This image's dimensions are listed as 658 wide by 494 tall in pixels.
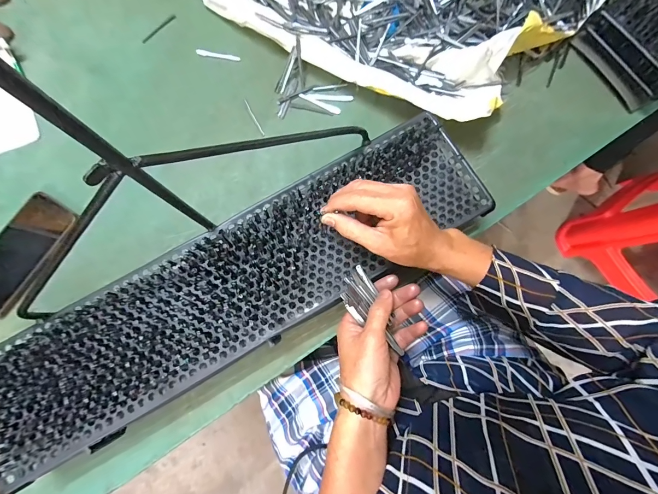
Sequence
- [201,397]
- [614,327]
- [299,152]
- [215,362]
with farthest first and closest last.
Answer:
[299,152], [201,397], [215,362], [614,327]

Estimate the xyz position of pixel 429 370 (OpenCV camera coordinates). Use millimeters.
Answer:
(127, 155, 388)

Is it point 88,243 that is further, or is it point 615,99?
point 615,99

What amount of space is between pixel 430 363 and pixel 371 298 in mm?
146

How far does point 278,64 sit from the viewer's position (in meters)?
0.47

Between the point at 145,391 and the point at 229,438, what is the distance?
775mm

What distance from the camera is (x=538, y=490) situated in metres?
0.20

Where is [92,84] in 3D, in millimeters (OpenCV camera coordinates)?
(-352, -242, 458)

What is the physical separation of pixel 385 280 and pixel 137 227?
35.2 cm

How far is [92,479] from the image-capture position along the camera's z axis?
371 millimetres

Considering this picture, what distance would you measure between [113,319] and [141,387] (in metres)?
0.08

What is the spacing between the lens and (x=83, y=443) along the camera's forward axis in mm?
313

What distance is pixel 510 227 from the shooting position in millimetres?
1041

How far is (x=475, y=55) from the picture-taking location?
1.403 ft

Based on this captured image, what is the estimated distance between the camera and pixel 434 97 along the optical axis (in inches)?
17.31

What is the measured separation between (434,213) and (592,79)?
14.33 inches

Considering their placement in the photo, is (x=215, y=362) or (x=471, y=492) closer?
(x=471, y=492)

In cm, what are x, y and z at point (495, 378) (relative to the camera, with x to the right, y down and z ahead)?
(18.6, 14.7, 34.5)

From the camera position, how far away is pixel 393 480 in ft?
0.87

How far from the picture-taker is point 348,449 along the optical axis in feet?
0.88

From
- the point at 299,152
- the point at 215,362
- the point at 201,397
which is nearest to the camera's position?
the point at 215,362

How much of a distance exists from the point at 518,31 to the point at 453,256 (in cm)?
33.2
